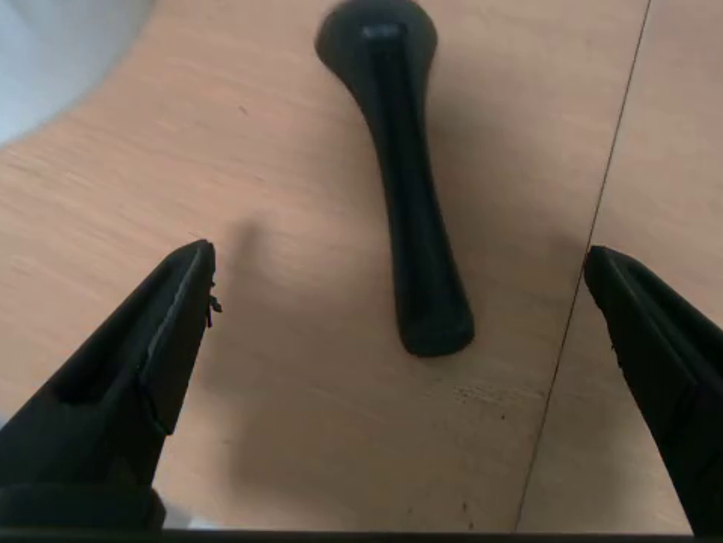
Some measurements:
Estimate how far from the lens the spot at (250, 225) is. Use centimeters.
18.2 centimeters.

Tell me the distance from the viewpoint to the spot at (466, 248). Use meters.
0.172 meters.

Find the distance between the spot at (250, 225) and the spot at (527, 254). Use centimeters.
10.0 centimeters.

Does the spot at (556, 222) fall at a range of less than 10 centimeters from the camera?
No.

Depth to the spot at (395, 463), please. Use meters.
0.150 meters.

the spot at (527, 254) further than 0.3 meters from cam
No.

